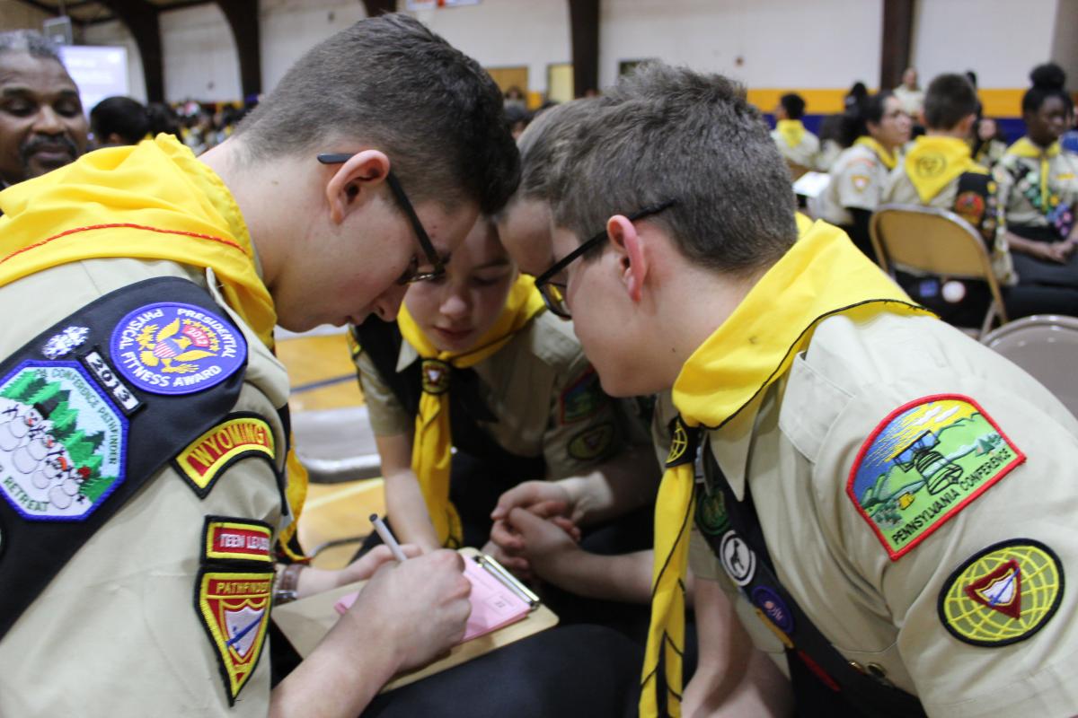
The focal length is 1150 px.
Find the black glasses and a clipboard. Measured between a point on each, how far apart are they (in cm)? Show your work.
Black glasses: at (559, 267), depth ≈ 91.0 cm
Clipboard: at (325, 616), depth ≈ 93.8 cm
Offset in the image plane ≈ 34.1 cm
Depth offset = 93.8 - 91.0 = 2.8 cm
Distance = √(offset in the image plane² + depth offset²) = √(34.1² + 2.8²) = 34.2 cm
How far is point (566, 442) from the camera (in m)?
1.214
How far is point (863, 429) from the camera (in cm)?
72.7
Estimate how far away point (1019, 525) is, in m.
0.685
